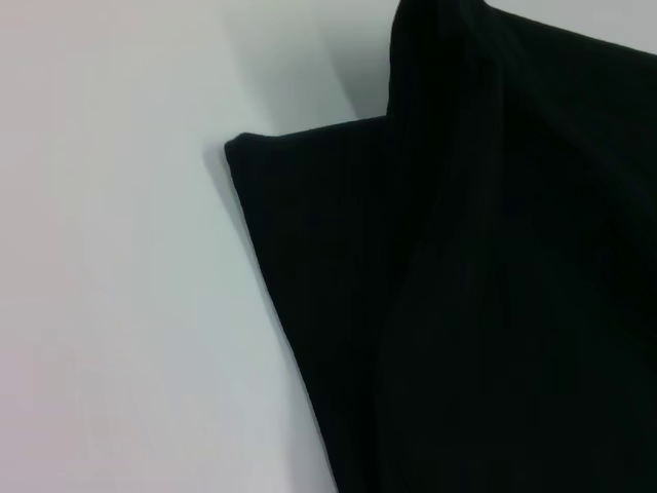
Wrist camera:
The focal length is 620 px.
Camera distance of the shirt at (484, 288)? Measure in cm.
Answer:
23.4 cm, roughly.
Quick check: how far is the spot at pixel (499, 189) from the shirt at (484, 288)? Measure in cm.
Answer:
I'd say 4.4 cm.
Quick one: depth of the table at (113, 307)? Measure in cm.
Answer:
It's about 20.6 cm away.
What is the distance between the camera and the spot at pixel (592, 337)? Measure in cm.
Answer:
I'd estimate 23.7 cm.
